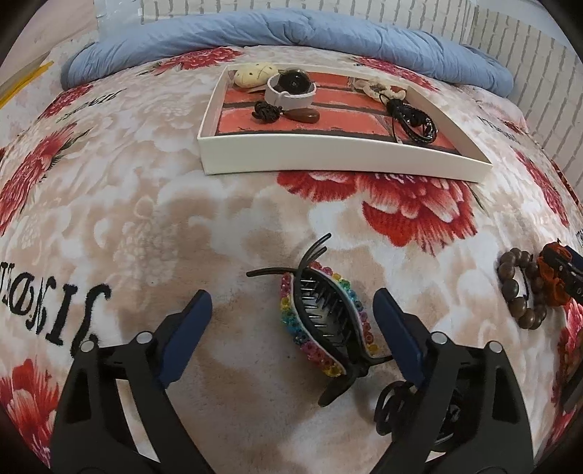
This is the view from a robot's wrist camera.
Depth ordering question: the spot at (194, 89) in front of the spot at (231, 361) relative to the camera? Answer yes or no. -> no
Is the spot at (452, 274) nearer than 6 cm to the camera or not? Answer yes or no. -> no
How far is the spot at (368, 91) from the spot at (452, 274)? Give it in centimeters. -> My estimate is 29.2 cm.
